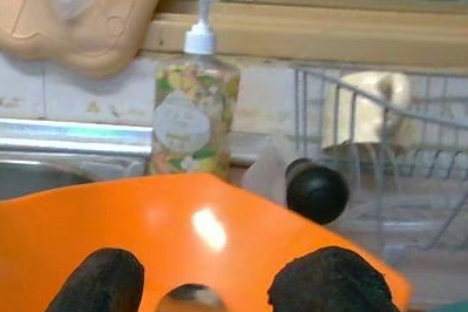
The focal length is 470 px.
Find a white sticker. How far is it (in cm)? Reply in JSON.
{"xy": [180, 124], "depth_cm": 45.2}
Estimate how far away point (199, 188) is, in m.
0.307
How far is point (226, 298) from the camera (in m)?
0.274
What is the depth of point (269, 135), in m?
0.566
